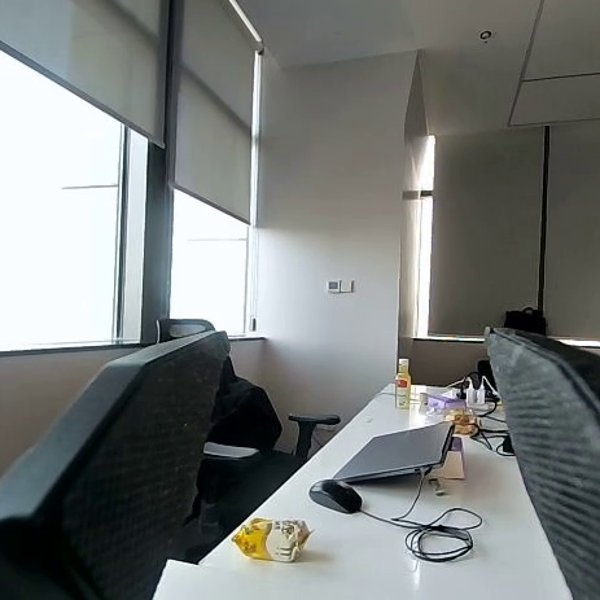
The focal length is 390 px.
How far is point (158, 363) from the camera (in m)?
0.070
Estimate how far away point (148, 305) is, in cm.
163.6
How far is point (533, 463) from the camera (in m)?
0.076
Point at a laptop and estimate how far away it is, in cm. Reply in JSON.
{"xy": [411, 451], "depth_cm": 85.3}
